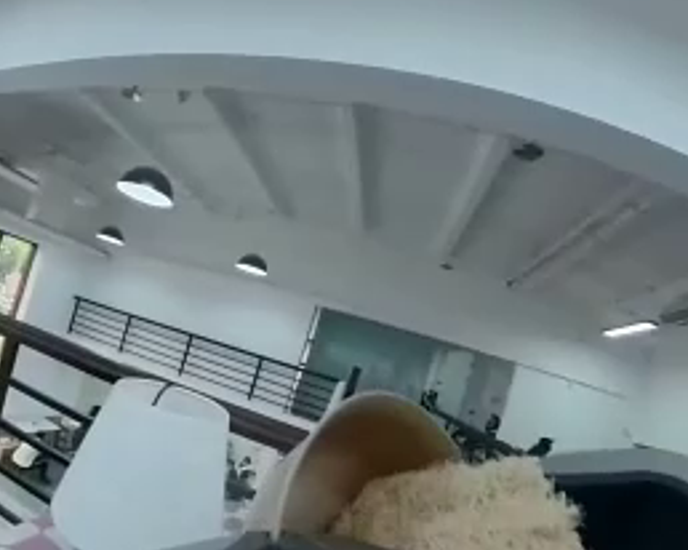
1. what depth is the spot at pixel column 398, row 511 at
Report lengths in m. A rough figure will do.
That's 0.13 m.
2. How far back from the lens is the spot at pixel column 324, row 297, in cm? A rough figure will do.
The depth is 682 cm.
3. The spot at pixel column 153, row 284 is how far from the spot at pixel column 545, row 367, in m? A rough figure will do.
It's about 7.12 m.
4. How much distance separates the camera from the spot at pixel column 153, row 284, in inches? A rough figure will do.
Approximately 271 in.
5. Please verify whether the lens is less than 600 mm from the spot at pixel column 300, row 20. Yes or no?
No
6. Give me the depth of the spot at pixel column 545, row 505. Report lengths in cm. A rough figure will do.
Around 11 cm.
